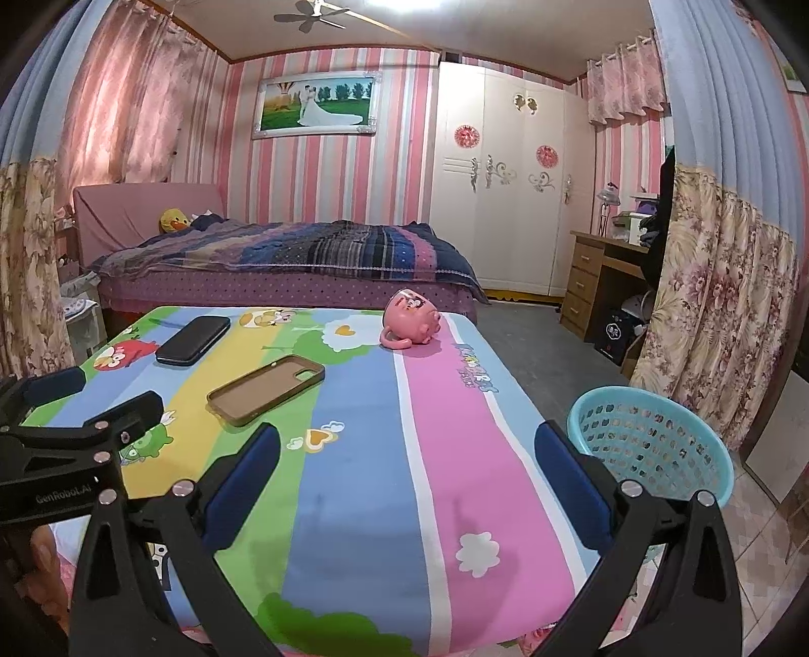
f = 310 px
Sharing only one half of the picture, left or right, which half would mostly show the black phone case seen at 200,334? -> left
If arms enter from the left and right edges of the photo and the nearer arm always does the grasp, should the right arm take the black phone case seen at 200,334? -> no
